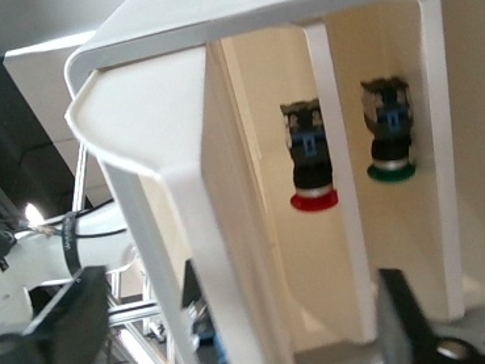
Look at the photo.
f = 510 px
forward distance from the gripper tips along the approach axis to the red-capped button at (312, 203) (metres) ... 0.210
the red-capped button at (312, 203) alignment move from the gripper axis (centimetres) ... right: 3.8; down: 2.6
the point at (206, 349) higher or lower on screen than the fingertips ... lower
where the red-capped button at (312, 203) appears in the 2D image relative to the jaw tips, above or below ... above
